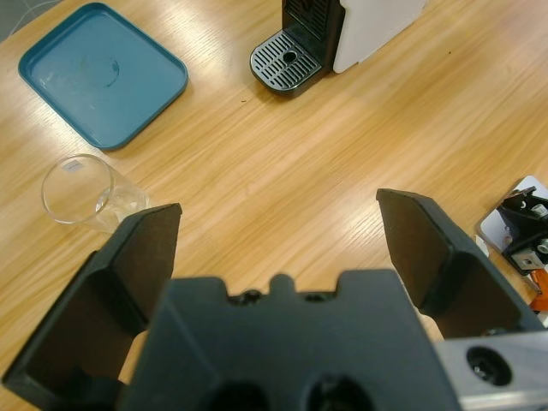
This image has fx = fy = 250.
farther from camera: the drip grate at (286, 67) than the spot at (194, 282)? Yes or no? yes
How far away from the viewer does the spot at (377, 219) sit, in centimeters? Roughly 32.4 cm.
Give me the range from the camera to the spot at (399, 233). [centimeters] It's 10.3 cm away.
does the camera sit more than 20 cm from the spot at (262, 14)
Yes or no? yes
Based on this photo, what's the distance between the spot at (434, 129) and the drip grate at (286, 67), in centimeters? It's about 22.0 cm.
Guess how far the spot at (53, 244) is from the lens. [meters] Around 0.318 m.
